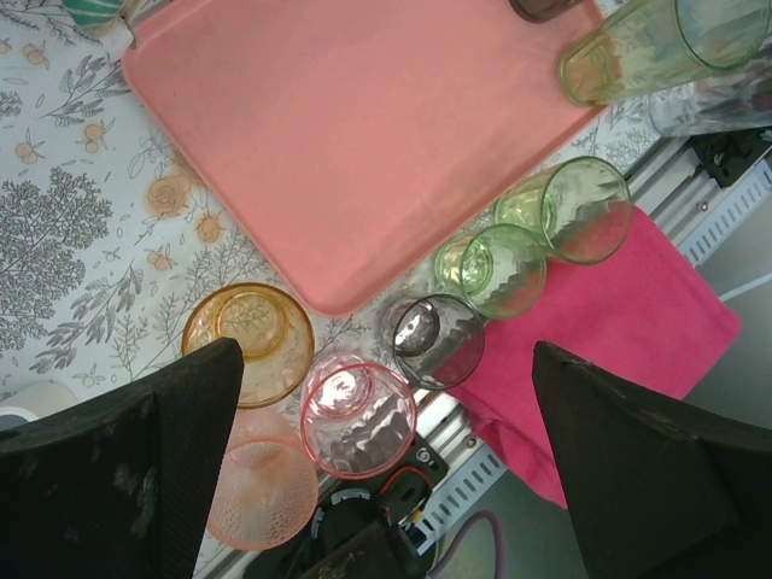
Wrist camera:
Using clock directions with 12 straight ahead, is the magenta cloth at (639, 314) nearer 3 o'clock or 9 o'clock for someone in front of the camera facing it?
9 o'clock
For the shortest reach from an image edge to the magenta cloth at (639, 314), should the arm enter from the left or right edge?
right
